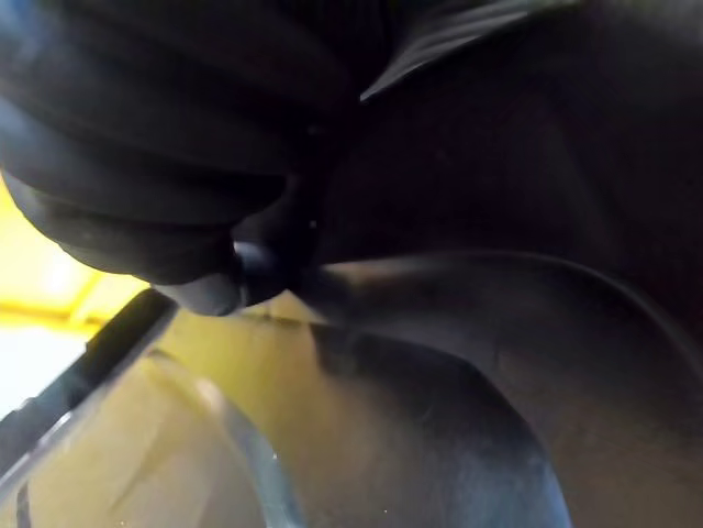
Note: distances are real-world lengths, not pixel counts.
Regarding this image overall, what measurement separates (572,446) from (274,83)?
0.095 m

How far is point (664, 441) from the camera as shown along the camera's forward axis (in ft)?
0.221

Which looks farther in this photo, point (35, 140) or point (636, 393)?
point (636, 393)

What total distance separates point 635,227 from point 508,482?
7.1cm

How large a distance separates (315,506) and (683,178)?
11.8cm

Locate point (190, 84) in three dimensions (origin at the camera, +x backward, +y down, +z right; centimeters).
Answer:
(-4.5, -2.6, -2.1)

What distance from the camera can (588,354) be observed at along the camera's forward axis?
7.6 cm

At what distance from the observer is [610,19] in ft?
0.220

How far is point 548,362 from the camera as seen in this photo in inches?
3.13

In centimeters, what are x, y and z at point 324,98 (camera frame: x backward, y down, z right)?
(-5.6, -3.0, -0.3)

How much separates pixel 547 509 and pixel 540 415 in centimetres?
2.2

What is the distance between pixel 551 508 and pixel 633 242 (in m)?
0.069

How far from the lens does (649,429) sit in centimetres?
6.9

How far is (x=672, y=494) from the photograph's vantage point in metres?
0.066

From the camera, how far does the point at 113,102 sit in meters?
0.039

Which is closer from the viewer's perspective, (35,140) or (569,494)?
(35,140)

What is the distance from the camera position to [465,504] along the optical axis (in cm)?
8.0

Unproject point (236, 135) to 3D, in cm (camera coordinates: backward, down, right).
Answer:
(-5.0, -2.1, -1.6)

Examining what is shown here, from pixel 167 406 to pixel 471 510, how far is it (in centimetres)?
9.7

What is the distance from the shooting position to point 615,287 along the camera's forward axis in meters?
0.086
